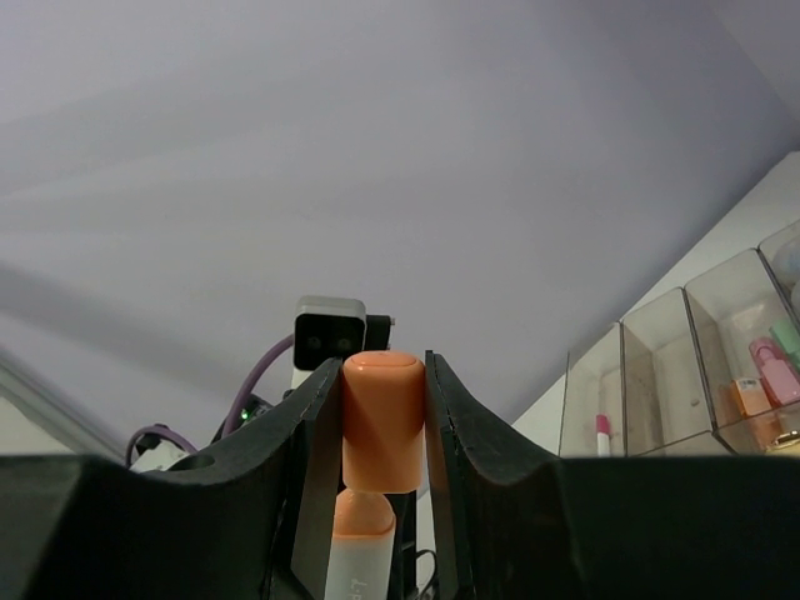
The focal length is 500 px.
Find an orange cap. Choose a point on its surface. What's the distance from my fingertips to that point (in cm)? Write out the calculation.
Where the fingertips would meet: at (384, 367), depth ≈ 14.9 cm
Orange cap: at (384, 381), depth ≈ 13.2 cm
Ahead = object depth - fingertip depth = 13.2 - 14.9 = -1.7 cm
Right of the fingertips ≈ 0.0 cm
Down from the fingertips ≈ 0.2 cm
Distance = sqrt(ahead^2 + right^2 + down^2) = sqrt((-1.7)^2 + 0.0^2 + 0.2^2) = 1.7 cm
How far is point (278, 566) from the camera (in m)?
0.064
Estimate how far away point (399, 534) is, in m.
0.211
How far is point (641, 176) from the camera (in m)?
0.694
